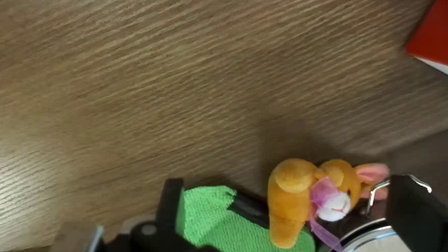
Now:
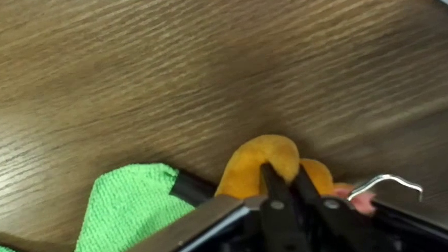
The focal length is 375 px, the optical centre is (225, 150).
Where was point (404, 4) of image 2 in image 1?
[393, 62]
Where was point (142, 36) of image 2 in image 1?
[196, 91]
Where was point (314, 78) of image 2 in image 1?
[327, 117]
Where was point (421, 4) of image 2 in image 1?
[406, 61]
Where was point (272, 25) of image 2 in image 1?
[294, 80]
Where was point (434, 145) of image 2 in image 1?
[422, 164]
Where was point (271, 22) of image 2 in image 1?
[293, 78]
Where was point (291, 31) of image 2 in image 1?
[309, 84]
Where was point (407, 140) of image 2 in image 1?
[400, 161]
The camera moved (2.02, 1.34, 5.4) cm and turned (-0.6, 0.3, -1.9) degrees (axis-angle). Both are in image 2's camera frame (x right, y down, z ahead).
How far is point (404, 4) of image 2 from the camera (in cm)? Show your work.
In image 1: (393, 62)
Lens distortion: small
Without the rotation = (393, 62) rotated by (0.6, -0.3, 1.9) degrees = (394, 64)
Parallax in y = 64 - 4 = 60 px
Pixels from centre = 64 - 150 = -86 px
Depth = (focal length · move down - pixels from centre · move ahead) / parallax = (375 · 1.34 - (-86) · 5.4) / 60 = (502.5 - (-464.4)) / 60 = 966.9 / 60 = 16.1 cm
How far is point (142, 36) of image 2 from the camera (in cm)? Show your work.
In image 1: (196, 91)
Lens distortion: small
Without the rotation = (196, 91) rotated by (0.6, -0.3, 1.9) degrees = (196, 86)
Parallax in x = 196 - 142 = 54 px
Pixels from centre = 196 - 225 = -29 px
Depth = (focal length · move right - pixels from centre · move ahead) / parallax = (375 · 2.02 - (-29) · 5.4) / 54 = (757.5 - (-156.6)) / 54 = 914.1 / 54 = 16.9 cm
